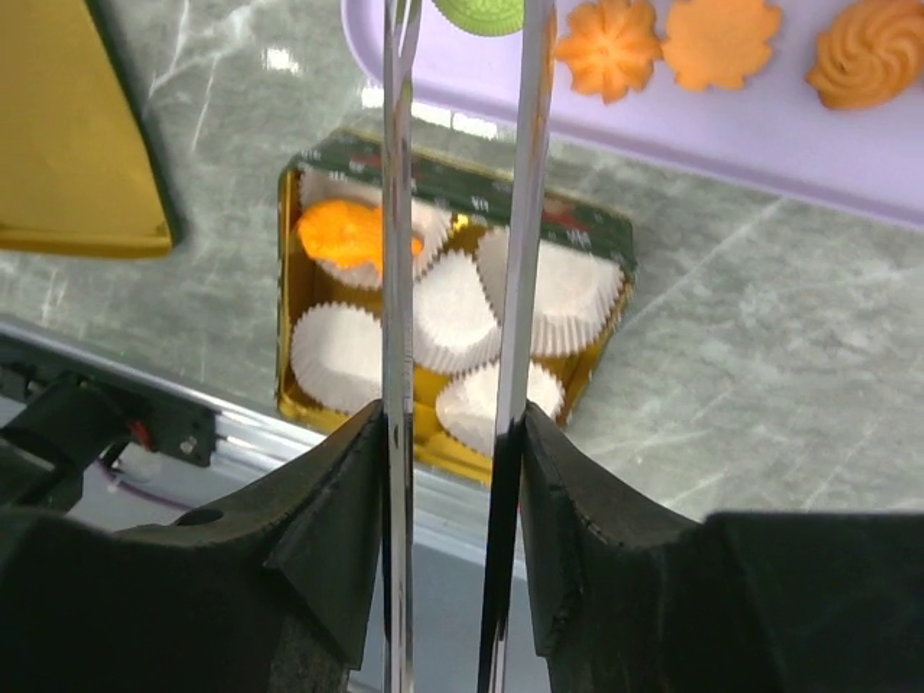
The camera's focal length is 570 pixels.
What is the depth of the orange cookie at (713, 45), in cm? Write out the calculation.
True span ≈ 4.0 cm
Edges: (663, 45), (768, 45)
Apparent span = 768 - 663 = 105 px
Distance = focal length × true span / apparent span = 570 × 4.0 / 105 = 21.7 cm
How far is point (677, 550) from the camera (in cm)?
4.0
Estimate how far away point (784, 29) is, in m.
0.23
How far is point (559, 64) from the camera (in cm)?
25.0
